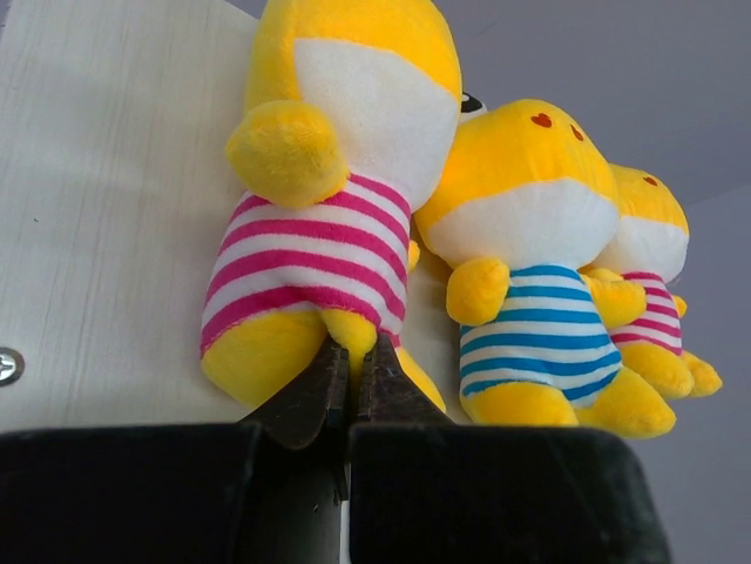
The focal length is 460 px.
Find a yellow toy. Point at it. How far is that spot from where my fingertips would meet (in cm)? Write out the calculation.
Where the fingertips would meet: pixel (360, 338), depth: about 14.9 cm
Yellow toy: pixel (648, 247), depth: about 30.5 cm
Ahead = object depth - fingertip depth = 30.5 - 14.9 = 15.6 cm
Right of the fingertips: about 18.6 cm
Down from the fingertips: about -4.4 cm
Total distance = sqrt(ahead^2 + right^2 + down^2) = sqrt(15.6^2 + 18.6^2 + (-4.4)^2) = 24.7 cm
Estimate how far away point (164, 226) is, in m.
0.172
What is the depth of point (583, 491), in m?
0.031
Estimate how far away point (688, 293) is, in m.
0.736
